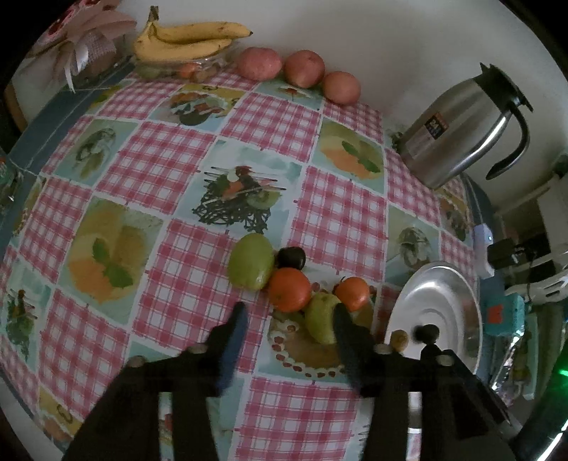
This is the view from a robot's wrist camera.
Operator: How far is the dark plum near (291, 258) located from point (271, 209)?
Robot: Roughly 6.4 centimeters.
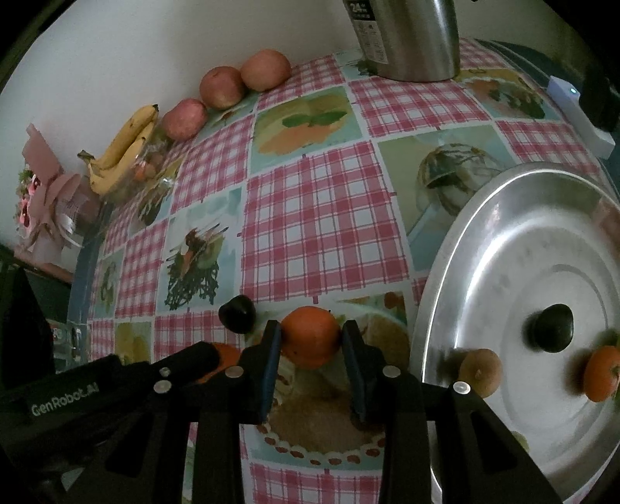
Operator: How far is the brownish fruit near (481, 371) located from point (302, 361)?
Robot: Roughly 9.4 centimeters.
